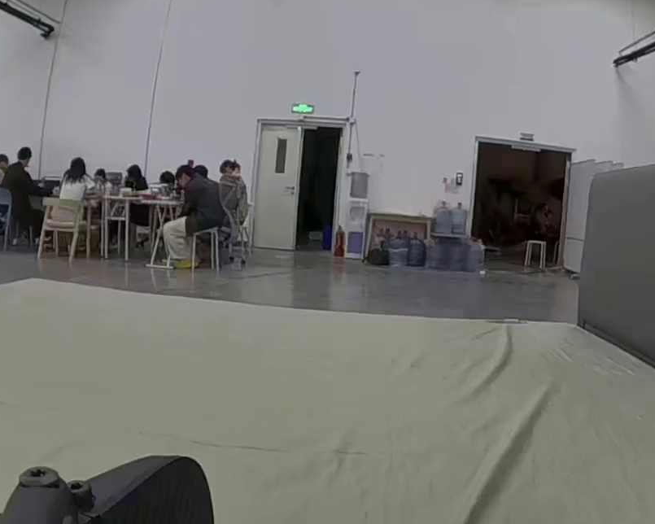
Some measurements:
The z-distance from the camera to point <421, 151> is six hundred ninety-eight centimetres.
The depth of point <320, 321> is one hundred thirty-one centimetres.
Going straight from point <462, 259> to point <237, 478> covers six hundred fifteen centimetres.
Taking point <237, 478> as the reference, point <192, 211> is farther away by four hundred forty-six centimetres.
The vector from point <48, 164> to point <421, 151> has a length of six hundred seventy-eight centimetres.
